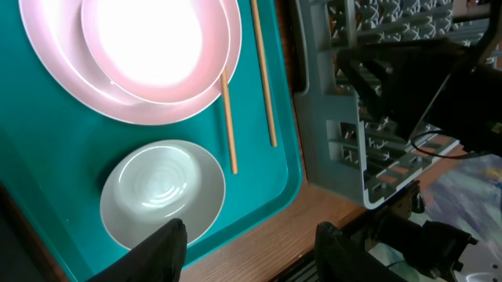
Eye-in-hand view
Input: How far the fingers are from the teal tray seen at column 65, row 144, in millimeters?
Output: Approximately 224 mm.
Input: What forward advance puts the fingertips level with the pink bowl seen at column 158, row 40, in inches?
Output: 7.8 in forward.
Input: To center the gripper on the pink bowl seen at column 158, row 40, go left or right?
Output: The answer is left.
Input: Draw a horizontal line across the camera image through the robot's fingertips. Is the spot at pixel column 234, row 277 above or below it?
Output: The spot at pixel column 234, row 277 appears below the robot's fingertips in the camera image.
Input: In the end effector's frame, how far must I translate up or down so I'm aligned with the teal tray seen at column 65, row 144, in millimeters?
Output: Go 34 mm down.
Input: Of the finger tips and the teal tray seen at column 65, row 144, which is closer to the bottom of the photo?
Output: The finger tips are closer to the bottom edge than the teal tray seen at column 65, row 144.
